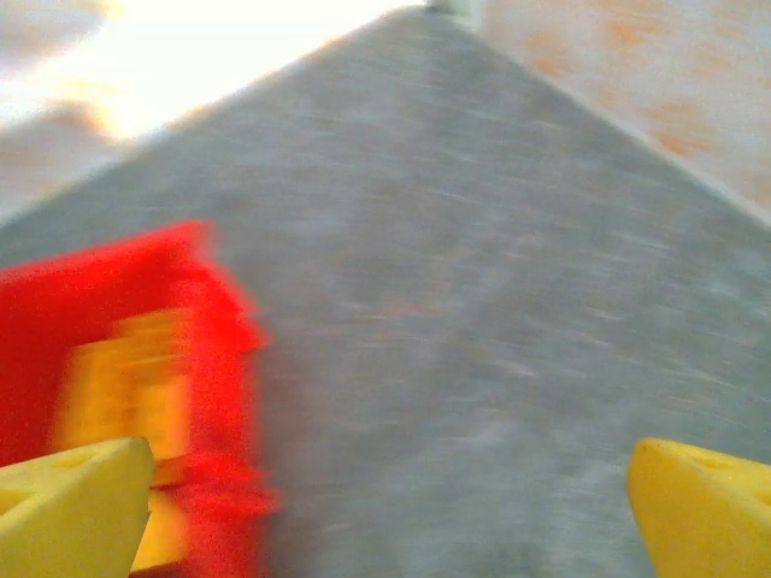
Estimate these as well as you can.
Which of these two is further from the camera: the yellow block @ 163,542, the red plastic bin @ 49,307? The red plastic bin
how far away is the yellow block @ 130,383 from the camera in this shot About 9.9 in
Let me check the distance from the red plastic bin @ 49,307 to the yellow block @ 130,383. About 2.3 in
